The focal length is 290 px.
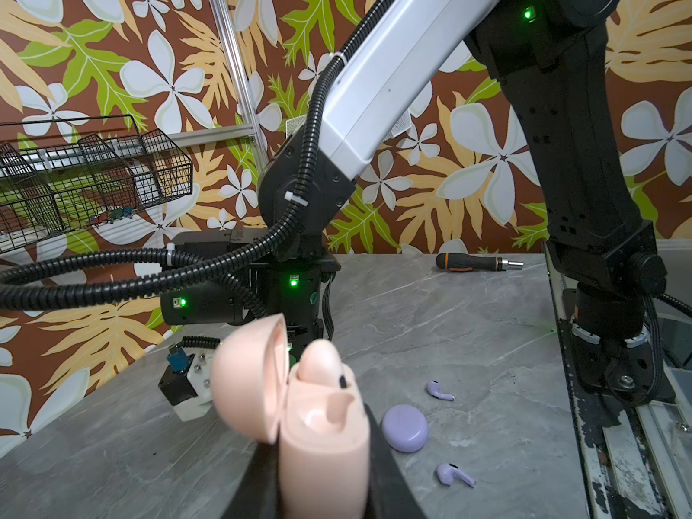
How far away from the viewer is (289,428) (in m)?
0.064

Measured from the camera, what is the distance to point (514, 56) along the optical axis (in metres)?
0.252

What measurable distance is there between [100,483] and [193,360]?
260 mm

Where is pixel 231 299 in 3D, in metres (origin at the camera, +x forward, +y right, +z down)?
(0.213, -0.087, 0.028)

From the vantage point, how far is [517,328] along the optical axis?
18.07 inches

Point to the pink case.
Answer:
(324, 431)

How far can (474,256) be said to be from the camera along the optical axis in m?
0.626

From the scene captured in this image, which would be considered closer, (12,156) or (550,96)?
(550,96)

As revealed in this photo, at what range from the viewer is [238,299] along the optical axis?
0.703 ft

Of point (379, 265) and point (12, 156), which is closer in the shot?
point (12, 156)

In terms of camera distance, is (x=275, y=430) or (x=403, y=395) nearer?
(x=275, y=430)

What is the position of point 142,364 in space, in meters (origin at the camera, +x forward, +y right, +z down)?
(0.553, -0.412, 0.198)

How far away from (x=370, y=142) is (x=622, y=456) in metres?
0.348

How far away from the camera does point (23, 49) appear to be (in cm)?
43.8

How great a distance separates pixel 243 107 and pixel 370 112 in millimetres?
803

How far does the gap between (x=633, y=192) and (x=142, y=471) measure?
0.886 metres

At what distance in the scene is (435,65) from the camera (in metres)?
0.213

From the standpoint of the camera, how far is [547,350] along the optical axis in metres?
0.414
